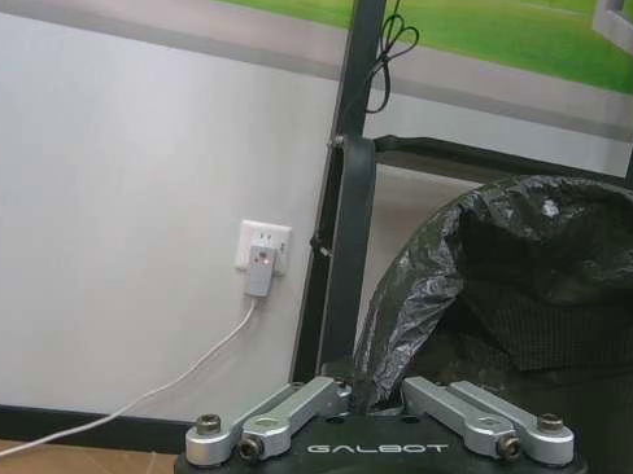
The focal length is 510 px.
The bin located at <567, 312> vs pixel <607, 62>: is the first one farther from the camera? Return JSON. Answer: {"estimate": false}
